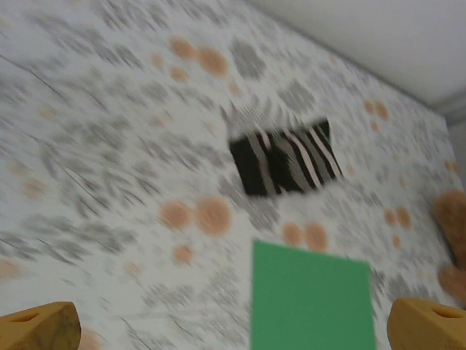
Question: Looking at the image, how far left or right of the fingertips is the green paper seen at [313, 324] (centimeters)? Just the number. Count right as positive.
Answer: 9.3

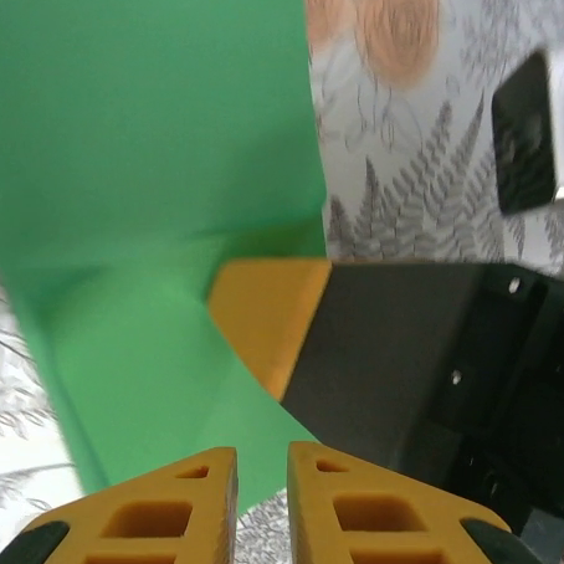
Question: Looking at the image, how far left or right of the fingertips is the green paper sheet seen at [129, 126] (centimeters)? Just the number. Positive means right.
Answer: -3.3

